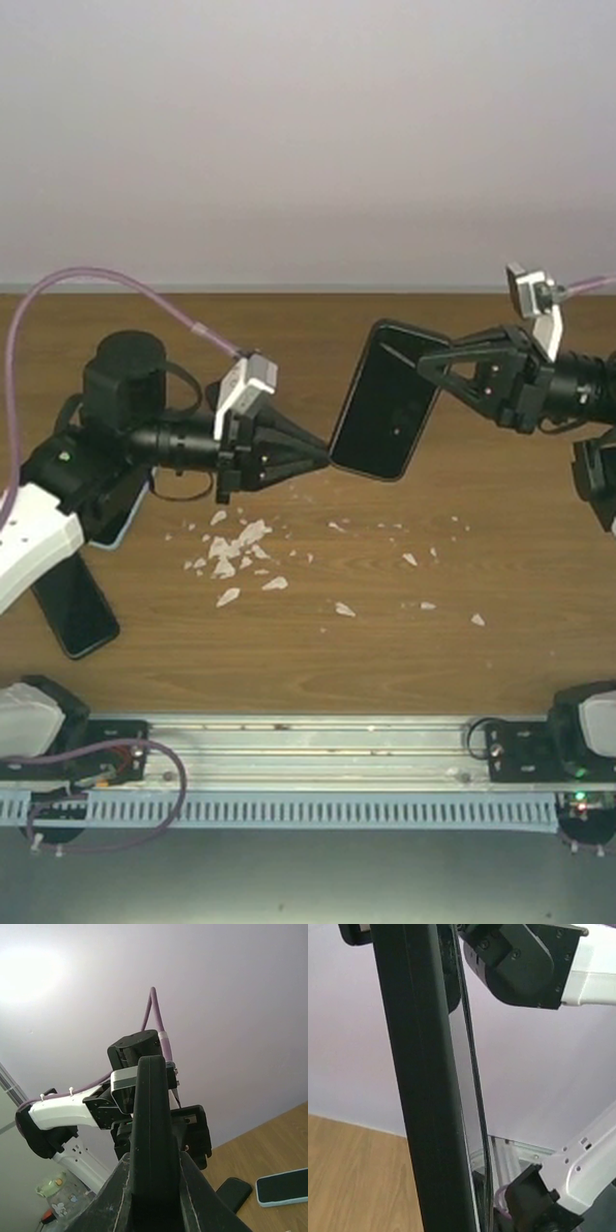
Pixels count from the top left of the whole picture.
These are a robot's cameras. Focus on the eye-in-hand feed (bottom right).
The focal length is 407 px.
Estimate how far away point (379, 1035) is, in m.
0.694
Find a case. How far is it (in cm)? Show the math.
Position in the image: (423, 1060)
Edge pixels: (397, 1078), (456, 1069)
Span in the image = sqrt((456 - 397)^2 + (1078 - 1069)^2) = 60 px
Actual span: about 1.2 cm
Depth = focal length * actual span / span in the image = 407 * 1.2 / 60 = 8.1 cm
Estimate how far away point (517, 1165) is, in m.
0.757
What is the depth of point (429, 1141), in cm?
8.5
